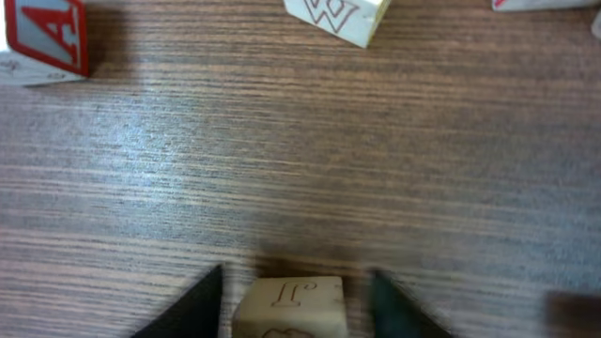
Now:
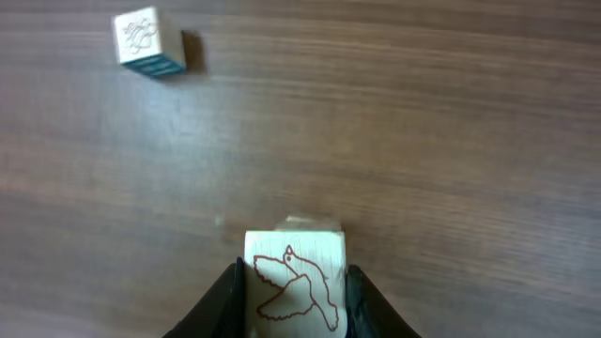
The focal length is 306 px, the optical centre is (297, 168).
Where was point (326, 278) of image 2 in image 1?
moved
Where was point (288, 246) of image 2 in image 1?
moved
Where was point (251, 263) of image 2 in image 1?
moved
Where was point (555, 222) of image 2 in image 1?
out of view
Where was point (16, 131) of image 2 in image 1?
out of view
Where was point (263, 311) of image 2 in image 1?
moved
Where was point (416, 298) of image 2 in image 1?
out of view
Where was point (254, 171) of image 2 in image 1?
out of view
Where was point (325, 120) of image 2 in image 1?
out of view
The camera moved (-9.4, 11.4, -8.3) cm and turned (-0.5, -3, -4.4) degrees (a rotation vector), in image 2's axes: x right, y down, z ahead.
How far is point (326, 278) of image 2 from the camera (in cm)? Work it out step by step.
Same point in image 1: it moved, so can't triangulate
Depth by eye ≈ 8.8 cm
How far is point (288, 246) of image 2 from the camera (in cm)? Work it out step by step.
Same point in image 1: it moved, so can't triangulate
Depth by eye ≈ 9.1 cm
